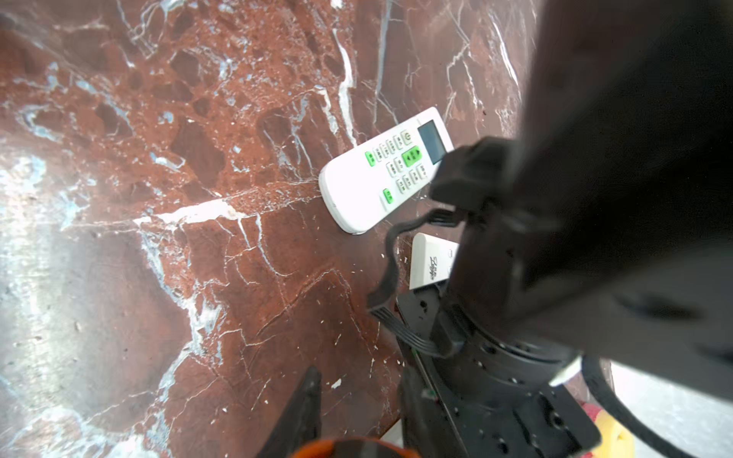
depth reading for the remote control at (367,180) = 196 millimetres
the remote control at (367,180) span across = 54 millimetres
